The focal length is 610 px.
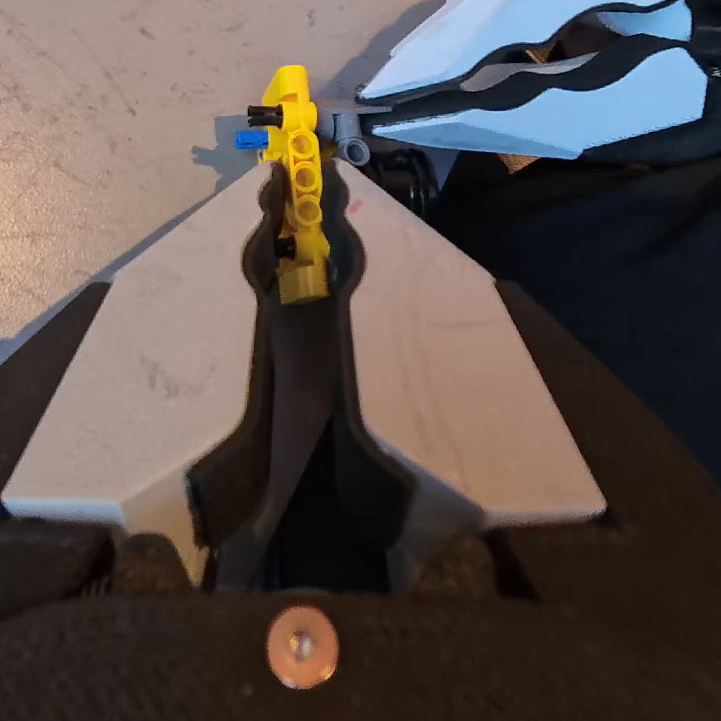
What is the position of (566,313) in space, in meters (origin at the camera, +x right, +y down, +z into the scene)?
(0.074, -0.020, 0.231)

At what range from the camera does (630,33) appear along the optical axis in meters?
0.183

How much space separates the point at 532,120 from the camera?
0.163m

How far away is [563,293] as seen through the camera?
236mm

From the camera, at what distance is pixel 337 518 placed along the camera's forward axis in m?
0.175

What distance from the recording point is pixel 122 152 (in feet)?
0.442

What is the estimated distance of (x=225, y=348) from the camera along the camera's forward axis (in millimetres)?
84

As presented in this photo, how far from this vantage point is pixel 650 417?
8.0cm

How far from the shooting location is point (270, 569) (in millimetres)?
167

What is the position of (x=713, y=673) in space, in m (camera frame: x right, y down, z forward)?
(0.029, 0.025, 0.062)

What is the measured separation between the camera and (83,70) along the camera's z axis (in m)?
0.127
